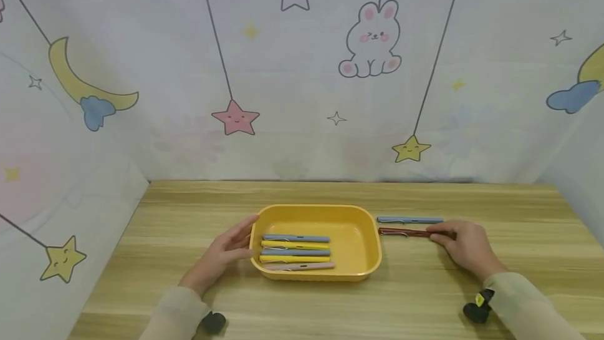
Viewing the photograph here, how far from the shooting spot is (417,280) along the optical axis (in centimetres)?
60.0

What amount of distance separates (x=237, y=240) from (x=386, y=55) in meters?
0.476

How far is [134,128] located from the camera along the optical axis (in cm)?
66.3

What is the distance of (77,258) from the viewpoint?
0.541 meters

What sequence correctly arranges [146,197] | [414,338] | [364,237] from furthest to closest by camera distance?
[146,197]
[364,237]
[414,338]

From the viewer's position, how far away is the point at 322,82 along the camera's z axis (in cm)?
57.8

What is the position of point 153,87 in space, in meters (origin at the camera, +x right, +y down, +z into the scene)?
(-0.300, -0.184, 0.591)

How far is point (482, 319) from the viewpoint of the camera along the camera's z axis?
0.518 metres

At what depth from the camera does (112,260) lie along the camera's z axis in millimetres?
616

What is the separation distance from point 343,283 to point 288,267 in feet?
0.359

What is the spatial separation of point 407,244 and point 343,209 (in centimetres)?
15.1

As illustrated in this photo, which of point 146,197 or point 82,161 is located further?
point 146,197

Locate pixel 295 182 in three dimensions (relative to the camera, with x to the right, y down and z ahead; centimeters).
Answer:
(-1.8, 3.5, 81.1)

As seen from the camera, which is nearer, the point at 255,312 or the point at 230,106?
the point at 255,312

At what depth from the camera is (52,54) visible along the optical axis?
50.1 cm

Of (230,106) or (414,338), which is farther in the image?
(230,106)

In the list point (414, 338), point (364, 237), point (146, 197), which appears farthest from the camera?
point (146, 197)

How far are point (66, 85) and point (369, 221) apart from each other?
639mm

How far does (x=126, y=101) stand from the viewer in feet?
2.006

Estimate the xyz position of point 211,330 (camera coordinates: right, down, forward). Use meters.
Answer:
(-0.154, 0.301, 0.524)

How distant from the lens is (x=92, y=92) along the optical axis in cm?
58.9

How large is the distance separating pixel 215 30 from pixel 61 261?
518 millimetres

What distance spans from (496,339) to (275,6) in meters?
0.698
